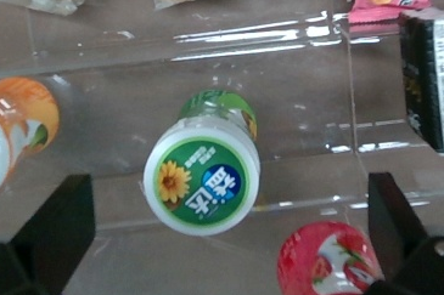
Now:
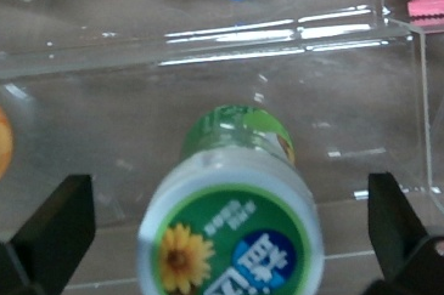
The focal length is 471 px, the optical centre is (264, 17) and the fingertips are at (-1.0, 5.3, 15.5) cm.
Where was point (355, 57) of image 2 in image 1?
[307, 54]
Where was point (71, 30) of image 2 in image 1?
[95, 34]
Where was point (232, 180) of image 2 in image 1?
[202, 135]
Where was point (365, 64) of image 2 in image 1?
[313, 60]
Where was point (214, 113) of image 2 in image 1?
[199, 95]
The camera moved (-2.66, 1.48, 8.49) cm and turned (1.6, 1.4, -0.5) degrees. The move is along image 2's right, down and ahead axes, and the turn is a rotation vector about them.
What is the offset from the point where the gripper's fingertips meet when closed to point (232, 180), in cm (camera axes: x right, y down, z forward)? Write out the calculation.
Match in image 1: (202, 135)
Lens distortion: small
Corrected for the turn = (202, 135) rotated by (-1.6, -1.4, 0.5) degrees = (189, 149)
Shift in x = 189 - 232 = -43 px
Pixels from centre = 189 - 264 = -75 px
Depth = (focal length · move right - pixels from centre · move ahead) / shift = (471 · (-2.66) - (-75) · 8.49) / (-43) = (-1252.86 - (-636.75)) / (-43) = -616.11 / (-43) = 14.3 cm
Right of the camera = (x - centre x) · depth / focal length = (232 - 264) · 14.3 / 471 = -1.0 cm
Down from the camera = (y - centre y) · depth / focal length = (180 - 17) · 14.3 / 471 = 4.9 cm
Offset = (right, down, depth) - fingertips = (-1.0, 4.9, 14.3) - (-1.0, 5.3, 15.5) = (0.0, -0.4, -1.2) cm
Would closing now pinch that exact spot? yes
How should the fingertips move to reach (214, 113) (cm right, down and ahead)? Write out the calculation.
Match in image 1: (199, 95)
Lens distortion: small
Corrected for the turn = (199, 95) rotated by (-1.6, -1.4, 0.5) degrees = (186, 108)
Shift in x = 186 - 214 = -28 px
Pixels from centre = 186 - 264 = -78 px
Depth = (focal length · move right - pixels from centre · move ahead) / shift = (471 · (-2.66) - (-78) · 8.49) / (-28) = (-1252.86 - (-662.22)) / (-28) = -590.64 / (-28) = 21.1 cm
Right of the camera = (x - centre x) · depth / focal length = (214 - 264) · 21.1 / 471 = -2.2 cm
Down from the camera = (y - centre y) · depth / focal length = (113 - 17) · 21.1 / 471 = 4.3 cm
Offset = (right, down, depth) - fingertips = (-2.2, 4.3, 21.1) - (-1.0, 5.3, 15.5) = (-1.2, -1.0, 5.6) cm
Would closing now pinch that exact spot? no
